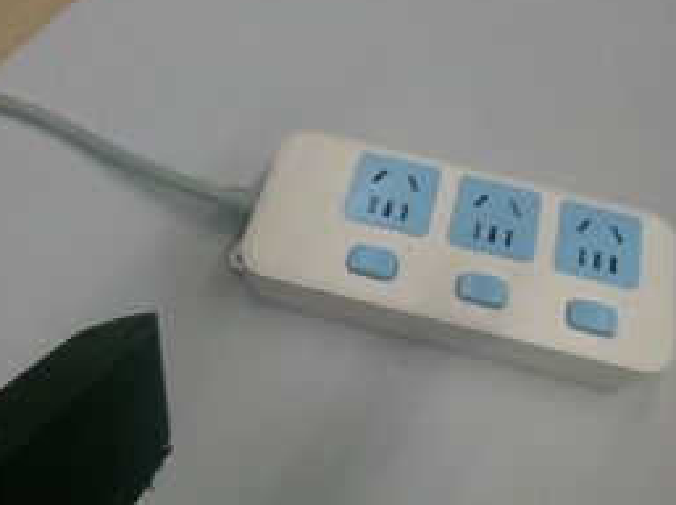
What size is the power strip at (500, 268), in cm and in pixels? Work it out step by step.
True size: about 16.5 cm
Edge pixels: (258, 208), (674, 312)
Apparent size = sqrt((674 - 258)^2 + (312 - 208)^2) = 429 px
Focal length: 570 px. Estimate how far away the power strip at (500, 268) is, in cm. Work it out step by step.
Depth = focal length * true size / apparent size = 570 * 16.5 / 429 = 21.9 cm
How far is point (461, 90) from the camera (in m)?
0.29
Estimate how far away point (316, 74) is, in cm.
28.9
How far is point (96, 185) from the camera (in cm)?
25.7
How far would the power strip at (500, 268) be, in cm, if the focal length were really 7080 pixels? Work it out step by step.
Depth = focal length * true size / apparent size = 7080 * 16.5 / 429 = 272.3 cm
